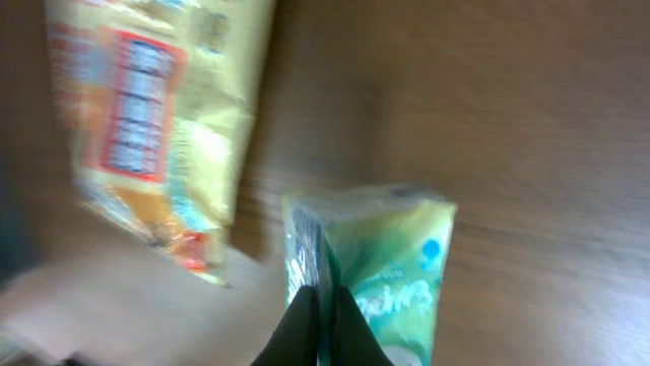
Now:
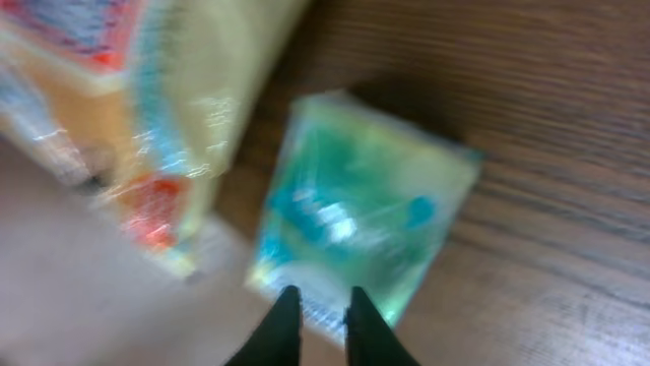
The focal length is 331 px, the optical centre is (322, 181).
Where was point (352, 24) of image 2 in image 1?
[280, 130]
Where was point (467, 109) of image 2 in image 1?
[349, 169]
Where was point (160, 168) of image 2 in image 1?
[194, 227]
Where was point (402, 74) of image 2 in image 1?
[312, 154]
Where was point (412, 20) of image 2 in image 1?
[309, 126]
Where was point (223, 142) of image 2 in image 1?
[225, 206]
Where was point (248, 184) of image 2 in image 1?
[247, 224]
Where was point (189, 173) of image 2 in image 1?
[211, 228]
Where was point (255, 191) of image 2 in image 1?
[252, 228]
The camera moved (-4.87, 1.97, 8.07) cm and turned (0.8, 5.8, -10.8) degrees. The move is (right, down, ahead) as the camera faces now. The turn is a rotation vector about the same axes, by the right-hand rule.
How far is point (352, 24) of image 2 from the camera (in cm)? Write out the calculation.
Same point in image 1: (280, 130)
Lens distortion: small
Without the rotation = (280, 130) rotated by (-0.8, -5.8, 10.8) degrees = (256, 124)
Shift in y = 124 − 24 = 100 px
Pixels from centre = 124 − 181 = -57 px
Depth = (focal length × move down − pixels from centre × move ahead) ÷ shift = (331 × 1.97 − (-57) × 8.07) ÷ 100 = (652.07 − (-459.99)) ÷ 100 = 1112.06 ÷ 100 = 11.1 cm
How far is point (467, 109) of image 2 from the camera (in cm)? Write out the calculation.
Same point in image 1: (349, 169)
Lens distortion: small
Without the rotation = (349, 169) rotated by (-0.8, -5.8, 10.8) degrees = (317, 176)
Shift in x = 317 − 467 = -150 px
Pixels from centre = 317 − 322 = -5 px
Depth = (focal length × move right − pixels from centre × move ahead) ÷ shift = (331 × (-4.87) − (-5) × 8.07) ÷ (-150) = (-1611.97 − (-40.35)) ÷ (-150) = -1571.62 ÷ (-150) = 10.5 cm
